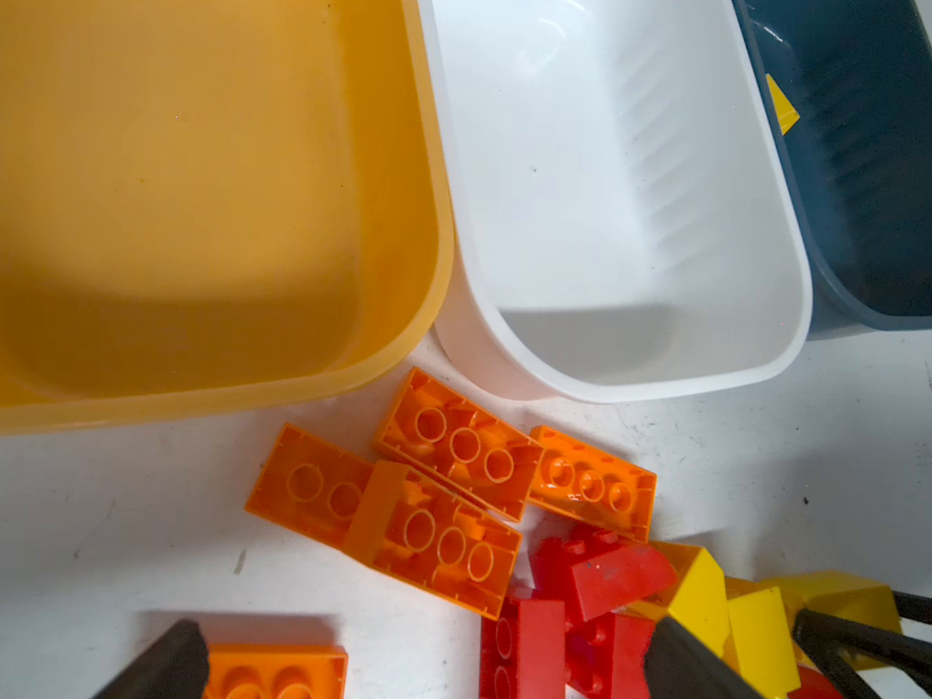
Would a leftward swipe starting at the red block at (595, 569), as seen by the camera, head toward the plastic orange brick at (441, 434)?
Yes.
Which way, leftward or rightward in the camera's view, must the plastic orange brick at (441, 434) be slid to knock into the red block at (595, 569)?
Rightward.
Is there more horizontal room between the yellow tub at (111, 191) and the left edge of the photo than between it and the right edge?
No.
